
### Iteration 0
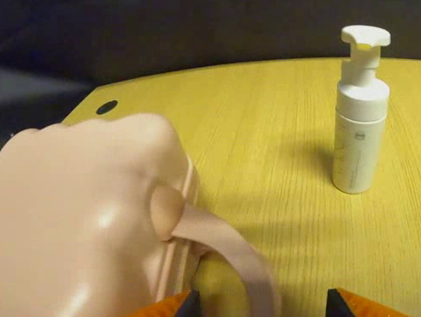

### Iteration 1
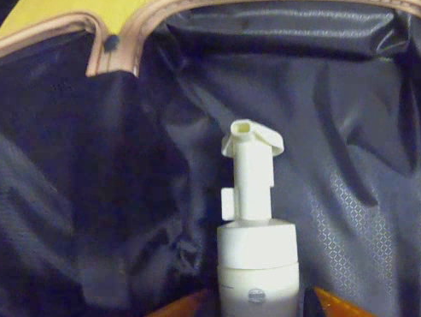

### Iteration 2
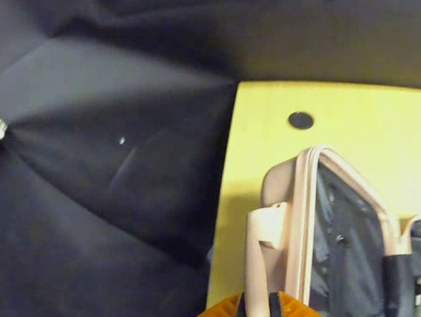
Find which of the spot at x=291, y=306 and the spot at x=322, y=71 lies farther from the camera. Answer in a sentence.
Comparing the spot at x=322, y=71 and the spot at x=291, y=306, the more distant object is the spot at x=322, y=71.
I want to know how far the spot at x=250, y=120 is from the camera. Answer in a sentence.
The depth of the spot at x=250, y=120 is 47.7 cm.
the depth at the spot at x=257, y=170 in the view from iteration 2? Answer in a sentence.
Seen from the camera, the spot at x=257, y=170 in the view from iteration 2 lies at a depth of 40.7 cm.
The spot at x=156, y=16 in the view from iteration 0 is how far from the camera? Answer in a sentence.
The depth of the spot at x=156, y=16 in the view from iteration 0 is 48.4 cm.
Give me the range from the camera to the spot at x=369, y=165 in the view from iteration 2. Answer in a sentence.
The camera depth at the spot at x=369, y=165 in the view from iteration 2 is 37.6 cm.
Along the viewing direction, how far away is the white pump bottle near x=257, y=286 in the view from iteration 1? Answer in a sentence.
The depth of the white pump bottle near x=257, y=286 in the view from iteration 1 is 10.8 cm.
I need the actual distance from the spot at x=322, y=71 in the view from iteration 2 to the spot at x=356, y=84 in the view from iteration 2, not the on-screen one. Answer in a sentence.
The distance from the spot at x=322, y=71 in the view from iteration 2 to the spot at x=356, y=84 in the view from iteration 2 is 8.4 cm.
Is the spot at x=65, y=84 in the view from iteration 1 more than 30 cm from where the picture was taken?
nope
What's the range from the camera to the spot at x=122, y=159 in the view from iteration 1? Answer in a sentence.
Along the camera's viewing axis, the spot at x=122, y=159 in the view from iteration 1 is 13.8 cm out.
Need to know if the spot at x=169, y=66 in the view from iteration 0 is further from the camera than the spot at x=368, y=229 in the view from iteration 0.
yep
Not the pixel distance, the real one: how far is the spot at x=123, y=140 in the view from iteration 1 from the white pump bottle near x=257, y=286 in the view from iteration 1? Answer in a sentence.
Taking depth into account, the spot at x=123, y=140 in the view from iteration 1 and the white pump bottle near x=257, y=286 in the view from iteration 1 are 10.4 cm apart.
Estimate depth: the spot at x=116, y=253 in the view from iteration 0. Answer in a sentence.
By my estimate, the spot at x=116, y=253 in the view from iteration 0 is 13.9 cm from the camera.
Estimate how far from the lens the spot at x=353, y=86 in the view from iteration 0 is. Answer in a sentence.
The distance from the camera to the spot at x=353, y=86 in the view from iteration 0 is 18.7 cm.
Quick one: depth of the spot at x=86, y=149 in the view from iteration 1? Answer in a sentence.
The spot at x=86, y=149 in the view from iteration 1 has a depth from the camera of 14.5 cm.
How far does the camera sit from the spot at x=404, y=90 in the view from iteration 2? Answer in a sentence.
Measured from the camera, the spot at x=404, y=90 in the view from iteration 2 is 44.3 cm away.
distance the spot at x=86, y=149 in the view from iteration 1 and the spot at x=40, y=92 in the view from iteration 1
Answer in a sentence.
The segment joining the spot at x=86, y=149 in the view from iteration 1 and the spot at x=40, y=92 in the view from iteration 1 has a length of 7.7 cm.
